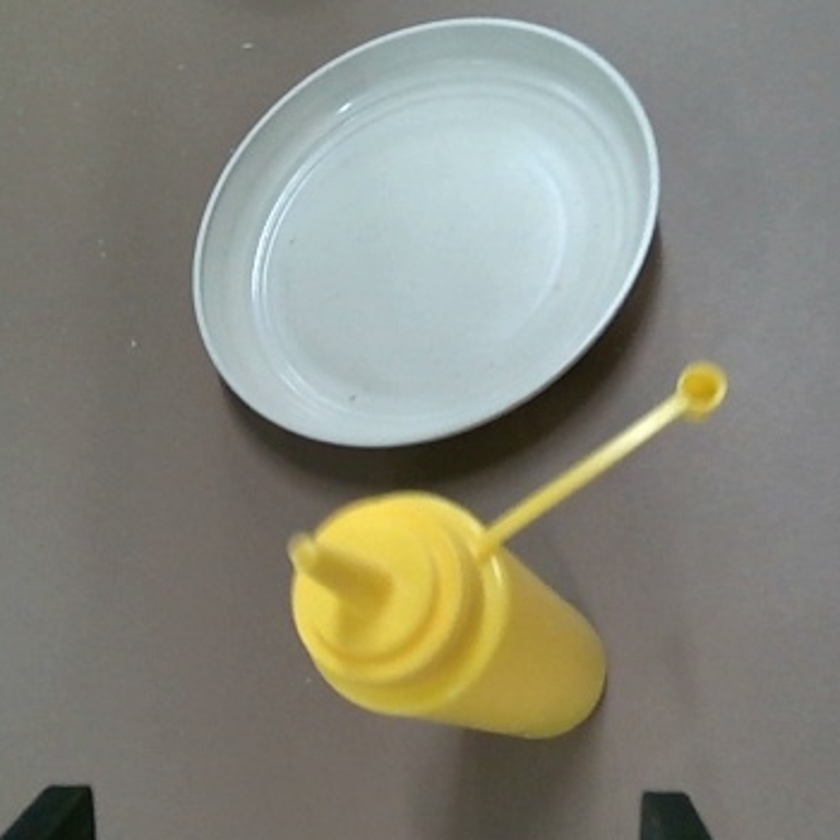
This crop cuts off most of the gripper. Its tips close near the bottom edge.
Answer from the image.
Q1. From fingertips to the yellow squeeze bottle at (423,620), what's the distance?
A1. 3.7 centimeters

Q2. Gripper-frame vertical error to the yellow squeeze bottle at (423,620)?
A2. up: 2.9 centimeters

